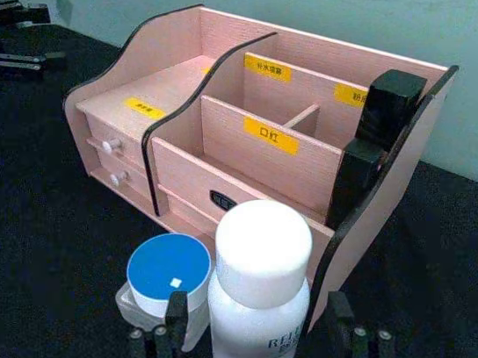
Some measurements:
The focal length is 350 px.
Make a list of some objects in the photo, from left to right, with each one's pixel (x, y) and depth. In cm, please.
1. jar with blue lid: [163, 265], 22.2 cm
2. pink wooden desk organizer: [199, 100], 29.2 cm

